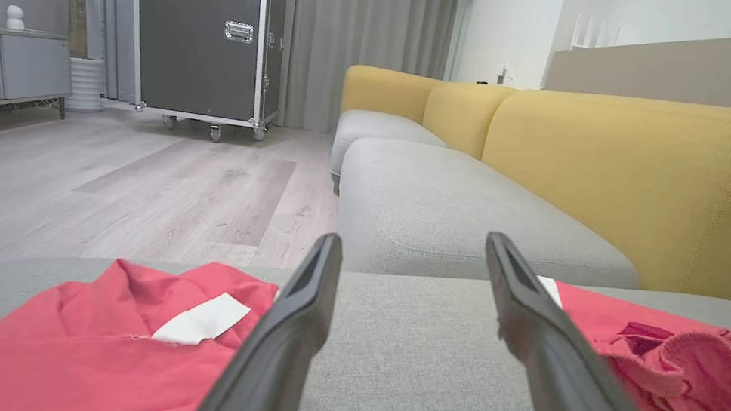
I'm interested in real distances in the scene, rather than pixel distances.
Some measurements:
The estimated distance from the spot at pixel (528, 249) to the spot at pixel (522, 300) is 622 mm.
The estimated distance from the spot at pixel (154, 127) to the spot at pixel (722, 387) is 3000 mm.
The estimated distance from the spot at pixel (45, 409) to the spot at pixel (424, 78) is 2836 mm.
